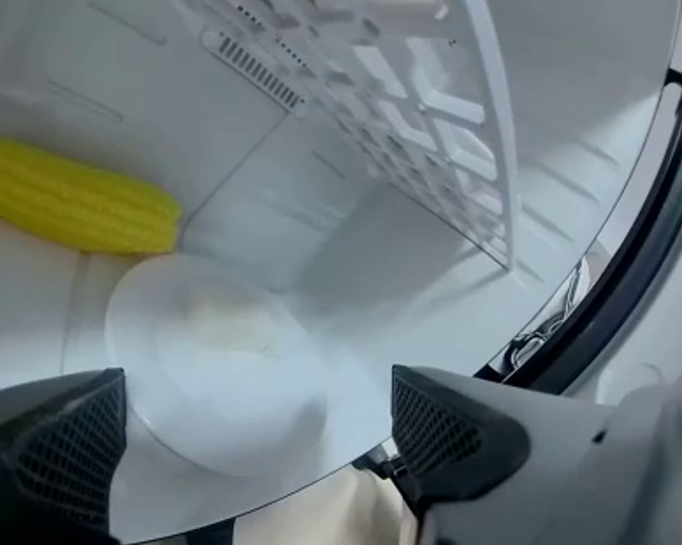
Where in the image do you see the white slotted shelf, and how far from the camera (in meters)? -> <364, 50>, 0.070 meters
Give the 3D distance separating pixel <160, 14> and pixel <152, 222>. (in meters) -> 0.135 meters
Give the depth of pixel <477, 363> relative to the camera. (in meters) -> 0.211 meters
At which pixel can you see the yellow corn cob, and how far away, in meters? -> <60, 194>, 0.085 meters
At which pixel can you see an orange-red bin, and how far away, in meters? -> Not found
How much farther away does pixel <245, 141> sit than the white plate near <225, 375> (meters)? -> 0.044 meters
